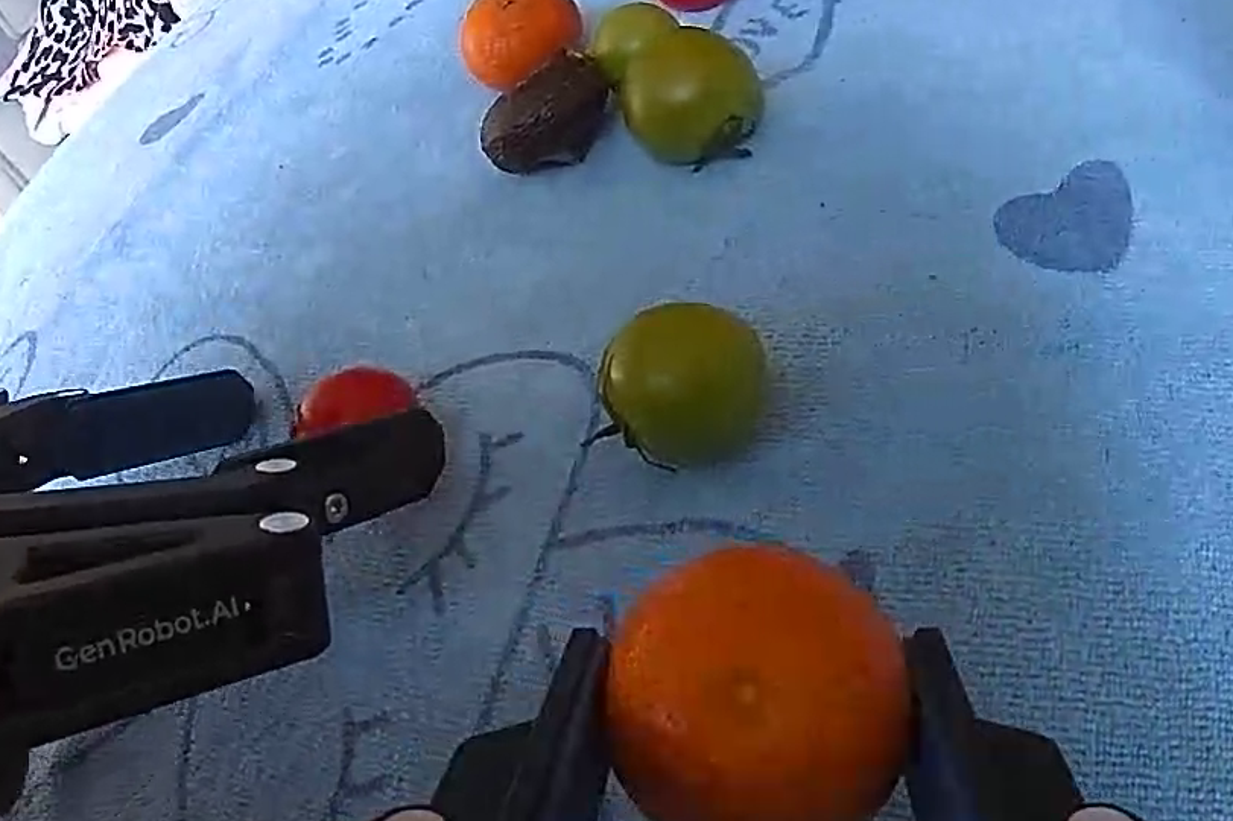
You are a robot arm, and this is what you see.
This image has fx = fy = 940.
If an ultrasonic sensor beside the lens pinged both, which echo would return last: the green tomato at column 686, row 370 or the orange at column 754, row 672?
The green tomato
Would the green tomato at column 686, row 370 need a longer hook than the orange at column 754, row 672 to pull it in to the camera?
Yes
